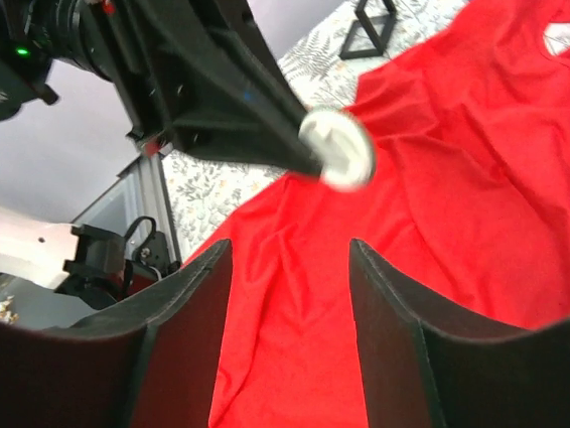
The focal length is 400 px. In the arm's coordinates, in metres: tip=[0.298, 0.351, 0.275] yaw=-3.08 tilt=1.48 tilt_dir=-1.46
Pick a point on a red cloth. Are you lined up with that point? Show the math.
Red cloth: pixel (488, 202)
Spot straight below the gripper: (448, 362)
Error right in the image ~ 0.066 m
Error up in the image ~ 0.133 m
Image right, in the arm's axes = (cos(yaw), sin(yaw)) = (cos(-3.08), sin(-3.08)) = (-0.998, -0.062)
Image up, in the arm's axes = (-sin(yaw), cos(yaw)) = (0.062, -0.998)
Move = error right * image right + error up * image up = 0.066 * (-0.998, -0.062) + 0.133 * (0.062, -0.998) = (-0.058, -0.137) m
Goal = tip + move = (0.298, 0.351) + (-0.058, -0.137) = (0.240, 0.214) m
Distance to move = sqrt((-0.058)**2 + (-0.137)**2) = 0.149 m
Lined up (within 0.02 m)? 0.149 >= 0.02, so no
